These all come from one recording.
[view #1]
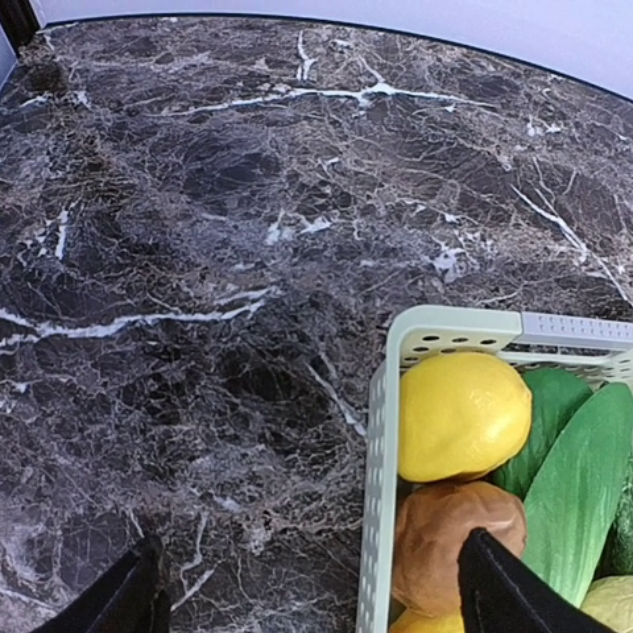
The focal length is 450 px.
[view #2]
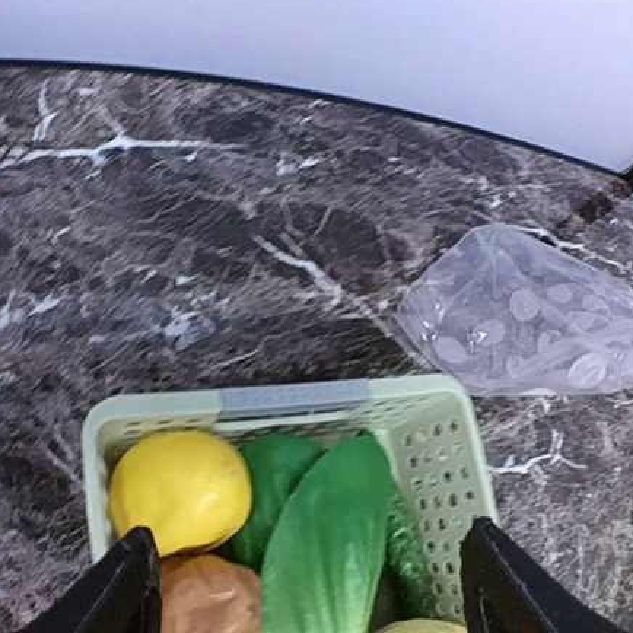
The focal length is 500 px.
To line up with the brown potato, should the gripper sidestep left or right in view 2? Left
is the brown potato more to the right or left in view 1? Right
